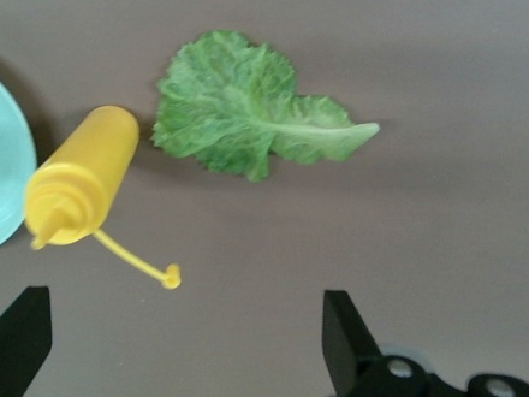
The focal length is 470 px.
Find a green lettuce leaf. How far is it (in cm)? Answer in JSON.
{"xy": [231, 110], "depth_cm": 37.0}
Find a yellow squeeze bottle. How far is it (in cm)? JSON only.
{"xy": [72, 189], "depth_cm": 25.1}
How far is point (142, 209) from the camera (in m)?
0.42
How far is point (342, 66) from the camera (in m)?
0.38
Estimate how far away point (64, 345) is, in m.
0.47
